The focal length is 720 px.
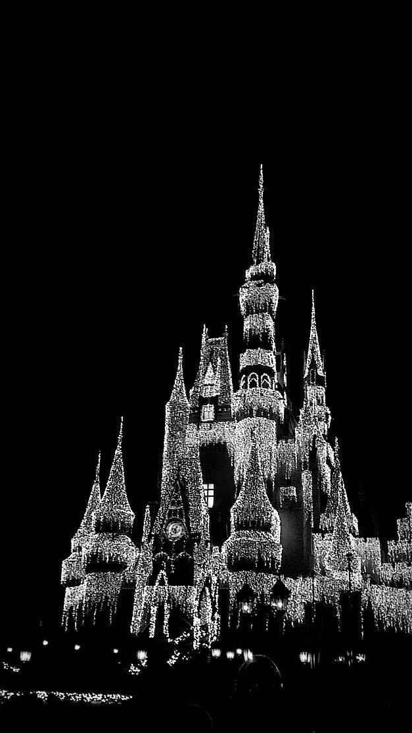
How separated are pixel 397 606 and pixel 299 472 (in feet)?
29.1

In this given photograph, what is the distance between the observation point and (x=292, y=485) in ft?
136

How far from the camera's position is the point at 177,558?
37.1 metres

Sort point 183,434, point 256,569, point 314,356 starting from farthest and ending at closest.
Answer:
1. point 314,356
2. point 183,434
3. point 256,569

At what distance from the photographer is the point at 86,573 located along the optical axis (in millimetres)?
39001

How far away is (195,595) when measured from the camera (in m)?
35.8

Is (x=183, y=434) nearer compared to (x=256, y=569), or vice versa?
(x=256, y=569)

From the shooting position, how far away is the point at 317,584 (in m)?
36.4

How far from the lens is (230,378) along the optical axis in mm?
46492

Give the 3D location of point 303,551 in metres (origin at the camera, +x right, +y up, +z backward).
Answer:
(5.38, -10.14, -39.64)

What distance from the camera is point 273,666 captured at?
23068 mm

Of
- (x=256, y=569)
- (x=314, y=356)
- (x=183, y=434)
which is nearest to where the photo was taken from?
(x=256, y=569)

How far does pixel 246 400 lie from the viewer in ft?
137

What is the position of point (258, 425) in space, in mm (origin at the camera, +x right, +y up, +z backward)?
(3034, -3397, -41438)

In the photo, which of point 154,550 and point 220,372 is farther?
point 220,372

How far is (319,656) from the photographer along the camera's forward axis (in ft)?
97.2

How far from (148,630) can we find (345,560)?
10.3 meters

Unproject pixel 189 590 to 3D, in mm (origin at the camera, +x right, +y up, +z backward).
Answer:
(-828, -11240, -36152)

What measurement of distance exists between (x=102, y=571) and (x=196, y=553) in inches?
210

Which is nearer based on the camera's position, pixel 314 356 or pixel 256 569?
pixel 256 569

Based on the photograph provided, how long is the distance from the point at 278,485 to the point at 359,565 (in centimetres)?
713

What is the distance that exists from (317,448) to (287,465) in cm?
374

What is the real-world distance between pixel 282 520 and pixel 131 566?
347 inches
